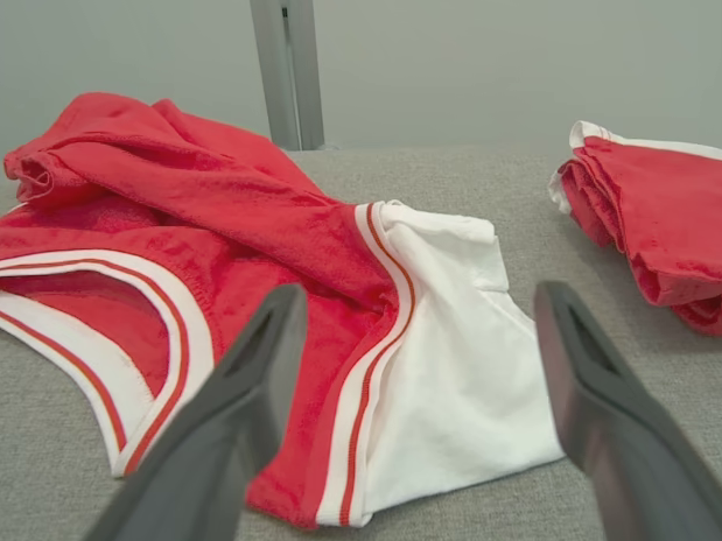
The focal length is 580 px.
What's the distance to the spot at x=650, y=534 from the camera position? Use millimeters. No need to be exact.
64 mm.
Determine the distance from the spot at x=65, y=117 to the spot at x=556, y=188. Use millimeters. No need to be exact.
338 mm.
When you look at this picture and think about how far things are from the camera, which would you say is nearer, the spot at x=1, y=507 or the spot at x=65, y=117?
The spot at x=1, y=507.
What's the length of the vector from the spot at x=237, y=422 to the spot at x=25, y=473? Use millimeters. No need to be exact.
188 mm.
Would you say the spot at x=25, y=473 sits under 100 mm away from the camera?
No.
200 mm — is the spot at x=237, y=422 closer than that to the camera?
Yes.
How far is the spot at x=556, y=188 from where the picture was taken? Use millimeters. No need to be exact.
343 mm.
